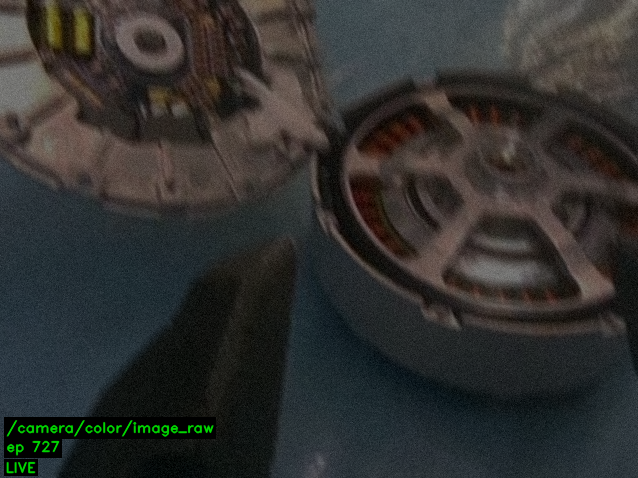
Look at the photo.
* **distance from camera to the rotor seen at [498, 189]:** 149 mm
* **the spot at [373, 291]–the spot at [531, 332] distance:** 33 mm
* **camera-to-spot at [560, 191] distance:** 150 mm
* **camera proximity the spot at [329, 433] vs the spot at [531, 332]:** The spot at [531, 332]
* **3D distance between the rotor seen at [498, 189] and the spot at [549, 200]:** 12 mm
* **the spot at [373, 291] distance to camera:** 135 mm
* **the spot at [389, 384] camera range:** 153 mm
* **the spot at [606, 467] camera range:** 137 mm
